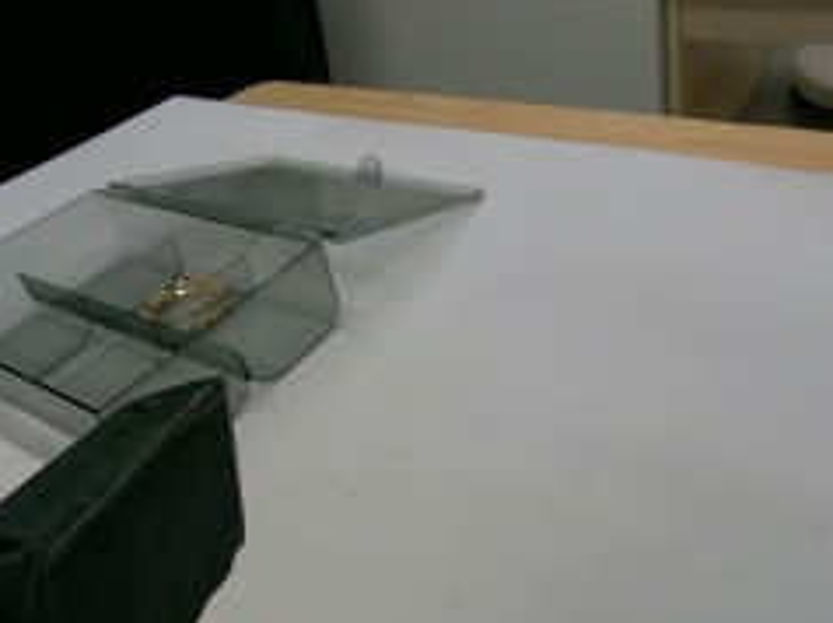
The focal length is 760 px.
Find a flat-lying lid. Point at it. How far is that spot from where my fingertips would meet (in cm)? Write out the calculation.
Where the fingertips would meet: at (570, 400), depth ≈ 11.2 cm
Flat-lying lid: at (271, 194), depth ≈ 47.1 cm
Forward = object depth − fingertip depth = 47.1 − 11.2 = 35.9 cm
Right of the fingertips ≈ -15.7 cm
Down from the fingertips ≈ -10.7 cm
Straight-line distance = √(forward² + right² + down²) = √(35.9² + (-15.7)² + (-10.7)²) = 40.6 cm
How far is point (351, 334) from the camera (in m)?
0.362
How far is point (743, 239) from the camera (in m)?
0.376
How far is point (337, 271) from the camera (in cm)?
40.7
